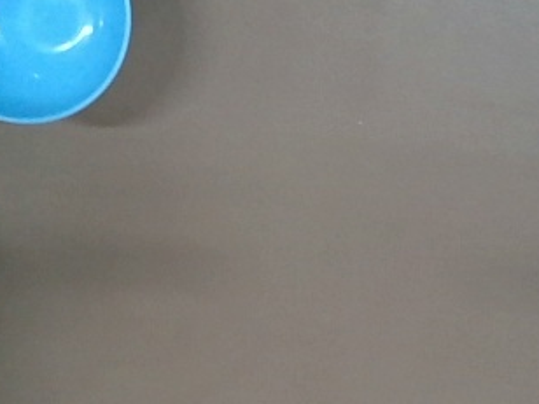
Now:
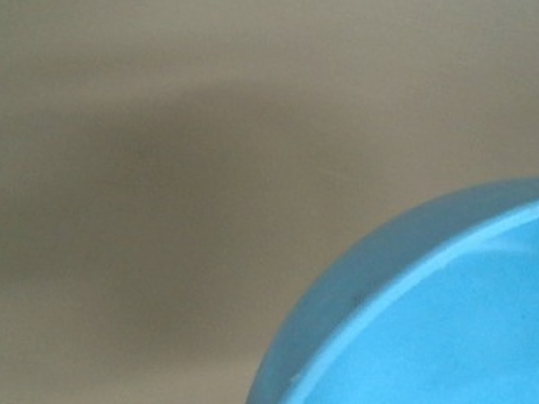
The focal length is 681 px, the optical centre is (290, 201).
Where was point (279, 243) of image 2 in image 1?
[322, 166]
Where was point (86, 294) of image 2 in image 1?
[192, 174]
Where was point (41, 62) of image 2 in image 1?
[202, 16]
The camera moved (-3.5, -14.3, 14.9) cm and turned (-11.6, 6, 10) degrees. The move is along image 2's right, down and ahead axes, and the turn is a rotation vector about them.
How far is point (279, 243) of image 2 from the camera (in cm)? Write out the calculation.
In image 1: (322, 166)
Lens distortion: small
Corrected for the turn = (322, 166) rotated by (11.6, -6, -10) degrees = (231, 26)
Parallax in y = 26 - 243 = -217 px
Pixels from centre = 26 - 201 = -175 px
Depth = (focal length × move down - pixels from centre × move ahead) / parallax = (681 × (-14.3) - (-175) × 14.9) / (-217) = (-9738.3 - (-2607.5)) / (-217) = -7130.8 / (-217) = 32.9 cm
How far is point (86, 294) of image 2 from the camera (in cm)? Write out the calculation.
In image 1: (192, 174)
Lens distortion: small
Corrected for the turn = (192, 174) rotated by (11.6, -6, -10) degrees = (98, 56)
Parallax in y = 56 - 294 = -238 px
Pixels from centre = 56 - 201 = -145 px
Depth = (focal length × move down - pixels from centre × move ahead) / parallax = (681 × (-14.3) - (-145) × 14.9) / (-238) = (-9738.3 - (-2160.5)) / (-238) = -7577.8 / (-238) = 31.8 cm
